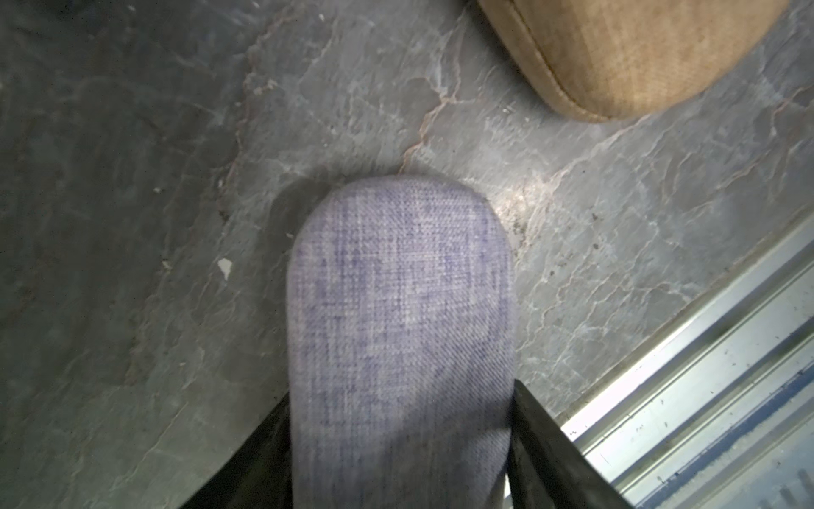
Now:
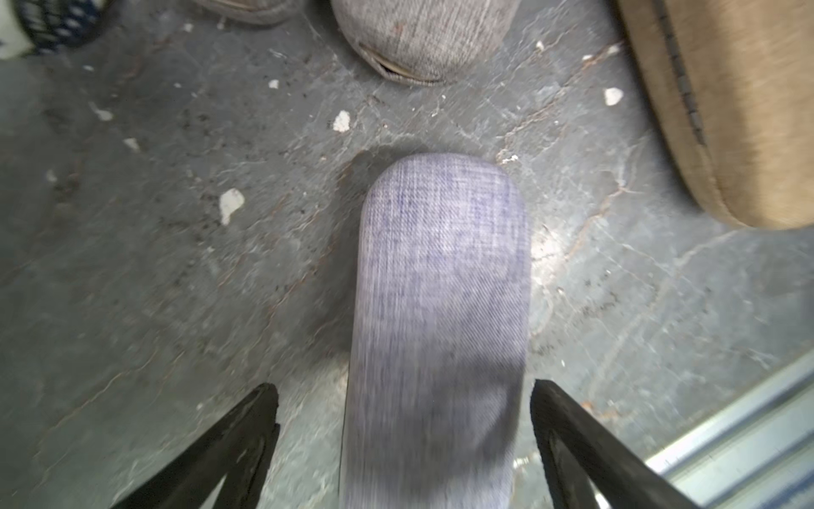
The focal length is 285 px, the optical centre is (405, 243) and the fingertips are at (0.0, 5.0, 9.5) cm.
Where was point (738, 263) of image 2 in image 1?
[632, 174]
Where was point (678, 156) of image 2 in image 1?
[499, 32]
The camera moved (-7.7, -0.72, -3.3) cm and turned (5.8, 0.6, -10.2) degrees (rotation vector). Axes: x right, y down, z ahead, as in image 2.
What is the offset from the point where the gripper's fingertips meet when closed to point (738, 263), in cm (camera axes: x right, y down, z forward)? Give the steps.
In image 1: (632, 174)
Lens distortion: small
With the camera's turn undone = (632, 174) rotated by (-5.8, -0.6, 10.2) degrees = (630, 244)
Disparity in x = 630 - 738 = -108 px
Pixels from centre = 630 - 405 = 225 px
Depth = (focal length * move right - pixels from centre * move ahead) / disparity = (285 * (-7.7) - 225 * (-3.3)) / (-108) = (-2194.5 - (-742.5)) / (-108) = -1452 / (-108) = 13.4 cm
Right of the camera = (x - centre x) * depth / focal length = (738 - 405) * 13.4 / 285 = 15.7 cm
Down from the camera = (y - centre y) * depth / focal length = (263 - 243) * 13.4 / 285 = 0.9 cm
Offset = (right, down, depth) - fingertips = (15.7, 0.9, 13.4) - (0.0, 5.0, 9.5) = (15.7, -4.1, 3.9) cm
Would the fingertips close on that exact spot? no
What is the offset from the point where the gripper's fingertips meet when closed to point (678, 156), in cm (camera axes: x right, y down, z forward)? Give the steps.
In image 1: (499, 32)
Lens distortion: small
With the camera's turn undone = (499, 32) rotated by (-5.8, -0.6, 10.2) degrees = (521, 92)
Disparity in x = 521 - 678 = -157 px
Pixels from centre = 521 - 405 = 116 px
Depth = (focal length * move right - pixels from centre * move ahead) / disparity = (285 * (-7.7) - 116 * (-3.3)) / (-157) = (-2194.5 - (-382.8)) / (-157) = -1811.7 / (-157) = 11.5 cm
Right of the camera ≈ 11.0 cm
Down from the camera ≈ -3.3 cm
Offset = (right, down, depth) - fingertips = (11.0, -3.3, 11.5) - (0.0, 5.0, 9.5) = (11.0, -8.3, 2.0) cm
Would the fingertips close on that exact spot? no
